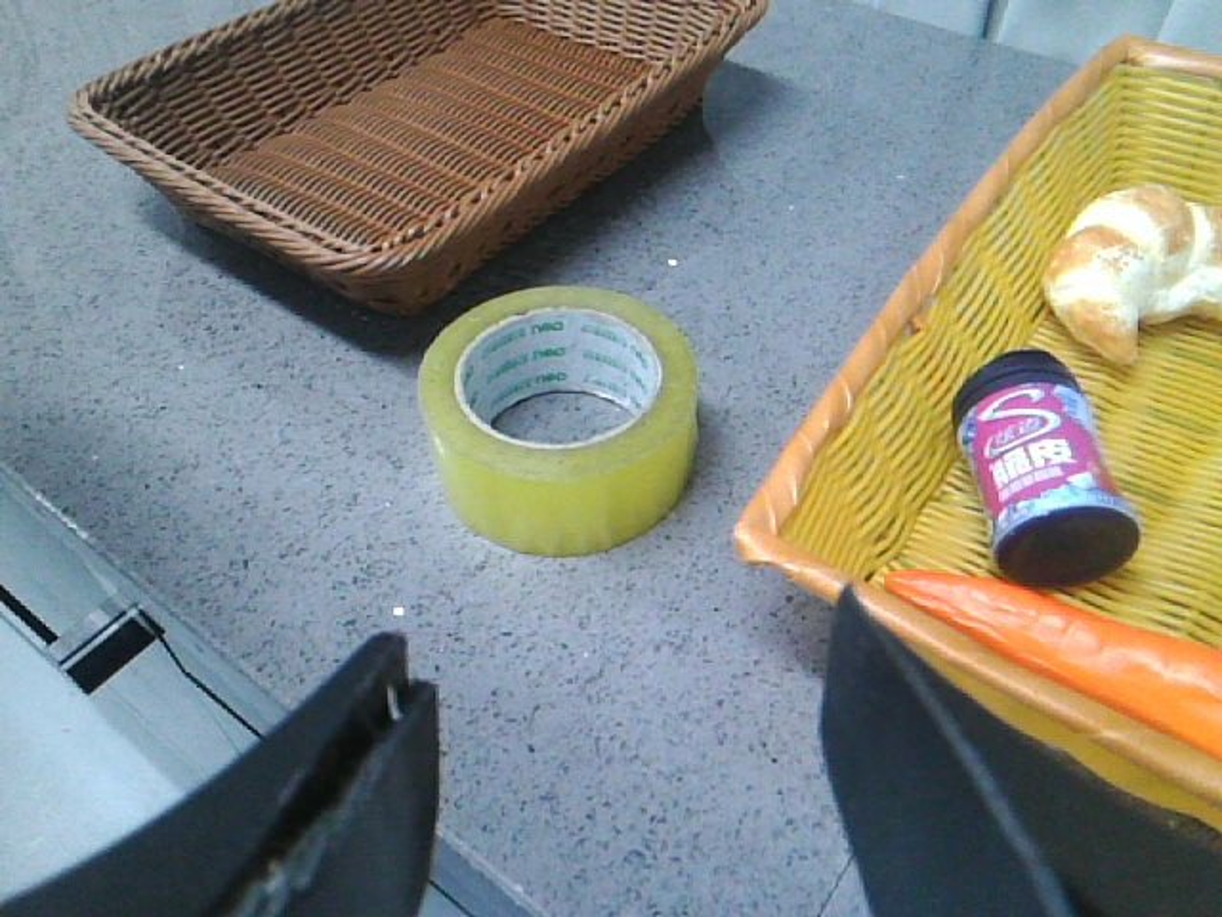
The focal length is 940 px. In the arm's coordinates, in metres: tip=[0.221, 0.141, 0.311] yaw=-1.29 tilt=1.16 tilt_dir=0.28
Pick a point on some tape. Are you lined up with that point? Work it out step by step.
Tape: pixel (541, 497)
Where the gripper would land if lowered vertically: below the picture
Offset right in the picture: about -0.030 m
Offset up in the picture: about 0.171 m
Picture right, in the arm's axes = (cos(yaw), sin(yaw)) = (cos(-1.29), sin(-1.29)) = (0.277, -0.961)
Picture up, in the arm's axes = (-sin(yaw), cos(yaw)) = (0.961, 0.277)
Move = offset right * picture right + offset up * picture up = -0.030 * (0.277, -0.961) + 0.171 * (0.961, 0.277) = (0.156, 0.076) m
Target = tip + move = (0.221, 0.141) + (0.156, 0.076) = (0.377, 0.217) m
Length of the move = sqrt(0.156^2 + 0.076^2) = 0.174 m
Lined up (within 0.02 m)? 0.174 >= 0.02, so no
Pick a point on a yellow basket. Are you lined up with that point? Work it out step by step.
Yellow basket: pixel (867, 495)
Where the gripper would land if lowered vertically: below the picture
Offset right in the picture: about 0.090 m
Offset up in the picture: about 0.170 m
Picture right, in the arm's axes = (cos(yaw), sin(yaw)) = (cos(-1.29), sin(-1.29)) = (0.277, -0.961)
Picture up, in the arm's axes = (-sin(yaw), cos(yaw)) = (0.961, 0.277)
Move = offset right * picture right + offset up * picture up = 0.090 * (0.277, -0.961) + 0.170 * (0.961, 0.277) = (0.188, -0.039) m
Target = tip + move = (0.221, 0.141) + (0.188, -0.039) = (0.409, 0.102) m
Length of the move = sqrt(0.188^2 + (-0.039)^2) = 0.192 m
Lined up (within 0.02 m)? 0.192 >= 0.02, so no
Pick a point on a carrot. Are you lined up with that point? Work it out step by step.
Carrot: pixel (1156, 677)
Where the gripper would land if lowered vertically: below the picture
Offset right in the picture: about 0.160 m
Offset up in the picture: about 0.093 m
Picture right, in the arm's axes = (cos(yaw), sin(yaw)) = (cos(-1.29), sin(-1.29)) = (0.277, -0.961)
Picture up, in the arm's axes = (-sin(yaw), cos(yaw)) = (0.961, 0.277)
Move = offset right * picture right + offset up * picture up = 0.160 * (0.277, -0.961) + 0.093 * (0.961, 0.277) = (0.134, -0.128) m
Target = tip + move = (0.221, 0.141) + (0.134, -0.128) = (0.355, 0.013) m
Length of the move = sqrt(0.134^2 + (-0.128)^2) = 0.185 m
Lined up (within 0.02 m)? 0.185 >= 0.02, so no
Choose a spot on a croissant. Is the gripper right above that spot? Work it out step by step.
Croissant: pixel (1135, 262)
Where the gripper would land if lowered vertically: below the picture
Offset right in the picture: about 0.224 m
Offset up in the picture: about 0.284 m
Picture right, in the arm's axes = (cos(yaw), sin(yaw)) = (cos(-1.29), sin(-1.29)) = (0.277, -0.961)
Picture up, in the arm's axes = (-sin(yaw), cos(yaw)) = (0.961, 0.277)
Move = offset right * picture right + offset up * picture up = 0.224 * (0.277, -0.961) + 0.284 * (0.961, 0.277) = (0.335, -0.137) m
Target = tip + move = (0.221, 0.141) + (0.335, -0.137) = (0.556, 0.004) m
Length of the move = sqrt(0.335^2 + (-0.137)^2) = 0.362 m
Lined up (within 0.02 m)? 0.362 >= 0.02, so no
